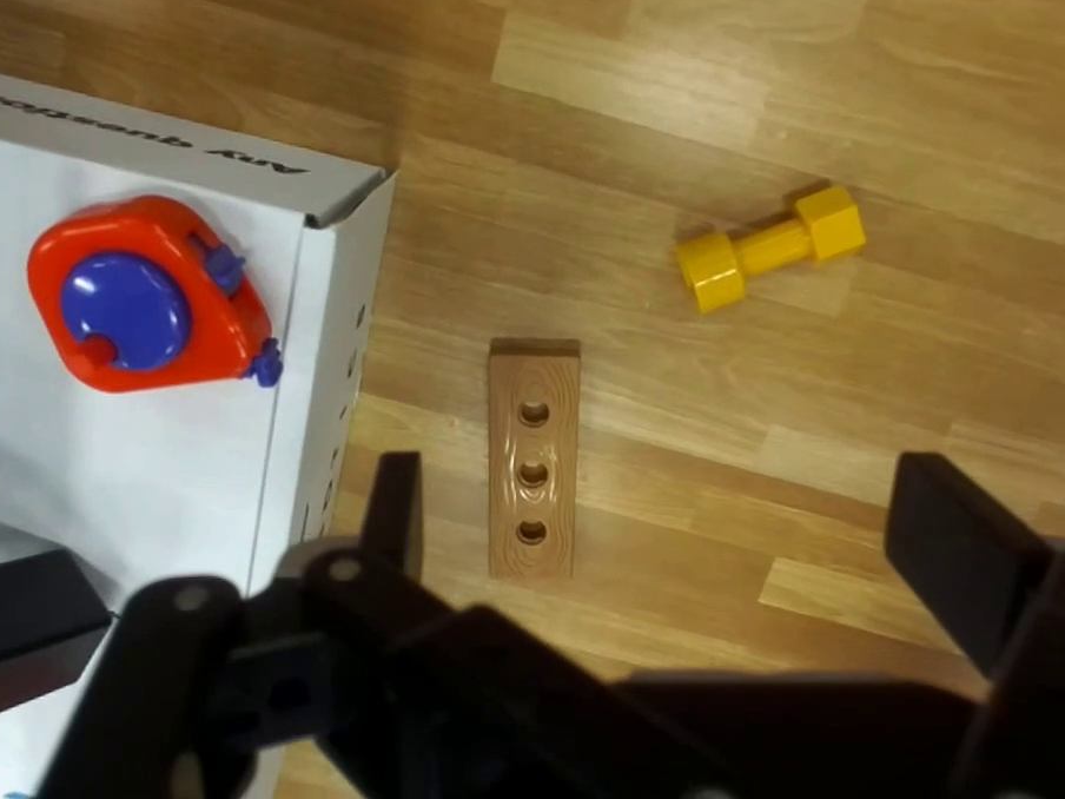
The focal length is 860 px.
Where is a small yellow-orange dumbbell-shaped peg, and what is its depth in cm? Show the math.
Position in the image: (821, 235)
Edges: (686, 281), (858, 215)
Size in pixels = √((858 − 686)² + (281 − 215)²) = 184 px
Real size ≈ 7.0 cm
Distance from the camera = focal length × real size / size in pixels = 860 × 7.0 / 184 = 32.7 cm
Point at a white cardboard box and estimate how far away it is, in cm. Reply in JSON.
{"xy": [172, 482], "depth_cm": 29.5}
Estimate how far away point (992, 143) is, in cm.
34.7
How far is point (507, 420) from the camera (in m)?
0.399
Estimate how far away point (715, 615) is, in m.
0.441
